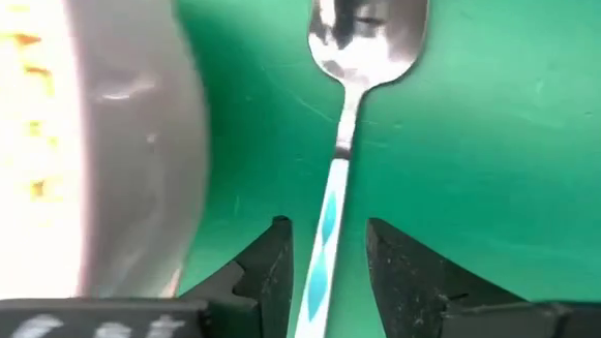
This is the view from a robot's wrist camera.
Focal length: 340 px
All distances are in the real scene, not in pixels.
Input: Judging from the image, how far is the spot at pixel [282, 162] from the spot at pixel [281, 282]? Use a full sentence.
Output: distance from the spot at pixel [282, 162] to the spot at pixel [281, 282] is roughly 8cm
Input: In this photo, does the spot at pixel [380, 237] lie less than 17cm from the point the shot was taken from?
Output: Yes.
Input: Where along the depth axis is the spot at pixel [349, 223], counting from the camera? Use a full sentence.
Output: Seen from the camera, the spot at pixel [349, 223] lies at a depth of 14cm.
